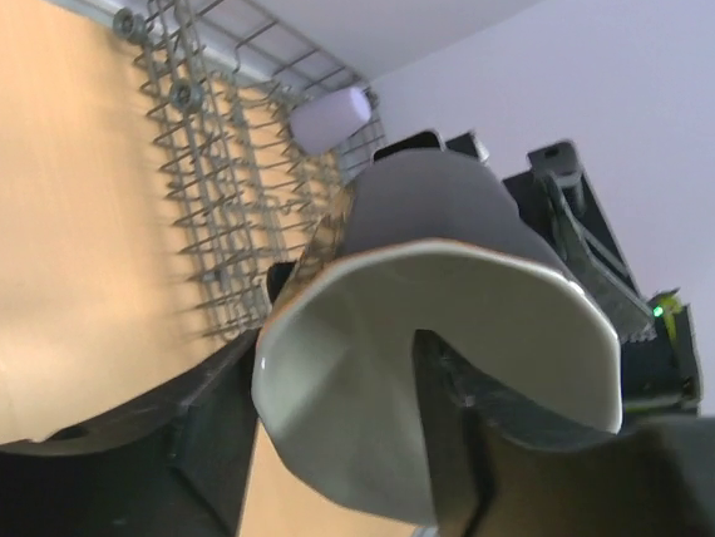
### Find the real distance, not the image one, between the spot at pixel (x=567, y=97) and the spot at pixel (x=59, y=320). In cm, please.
72

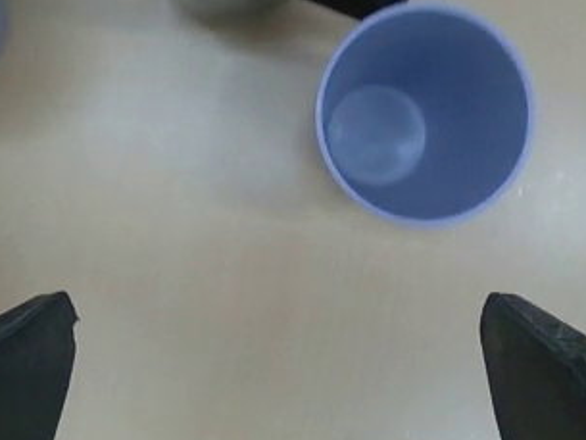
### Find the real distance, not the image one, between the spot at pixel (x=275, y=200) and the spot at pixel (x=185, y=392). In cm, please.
10

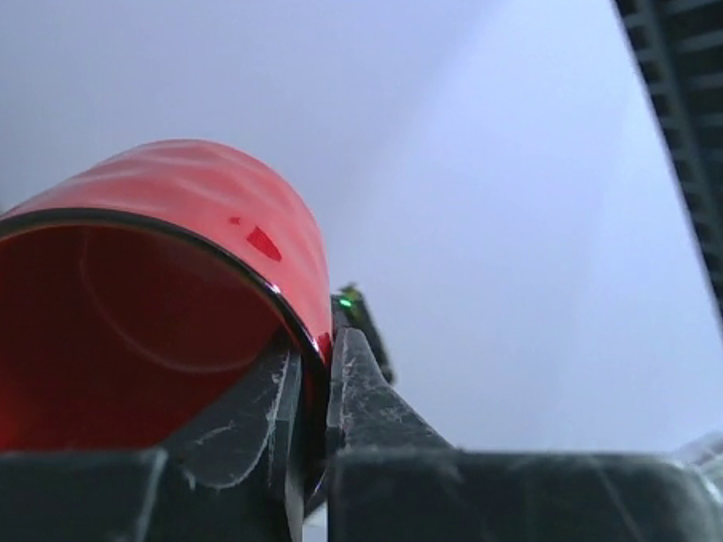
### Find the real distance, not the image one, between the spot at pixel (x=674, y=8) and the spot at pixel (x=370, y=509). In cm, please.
297

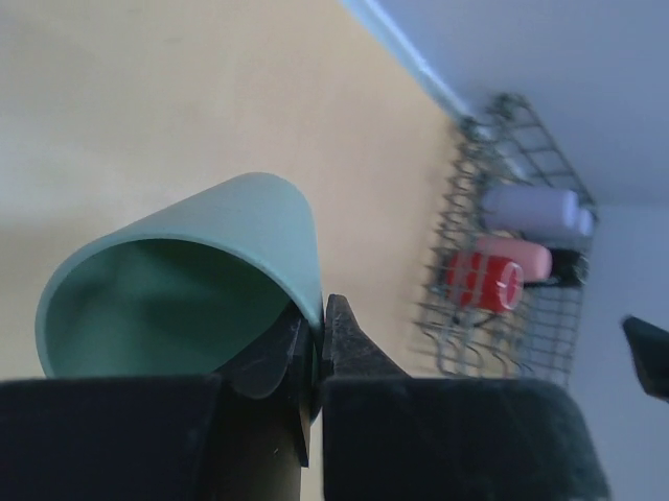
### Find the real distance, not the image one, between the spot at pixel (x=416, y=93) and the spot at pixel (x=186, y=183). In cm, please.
36

